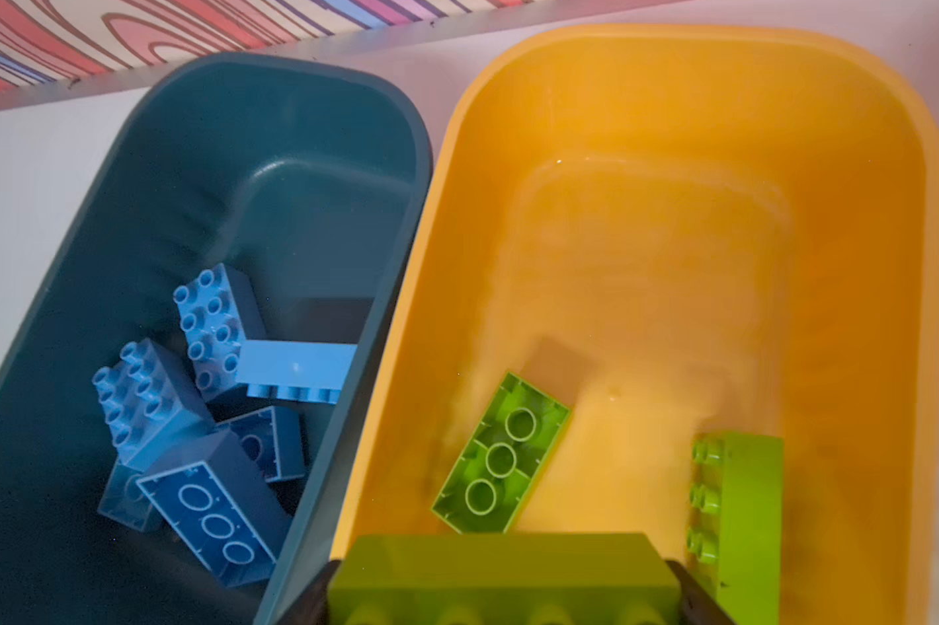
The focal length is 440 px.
(1) Sideways bump of the blue bricks at pixel (180,411) with the gripper: trailing edge is left or right, camera view?
Solution: right
(2) Dragging the dark teal rounded plastic tub at pixel (91,213) to the left in the image: away from the centre or toward the centre?
Solution: away from the centre
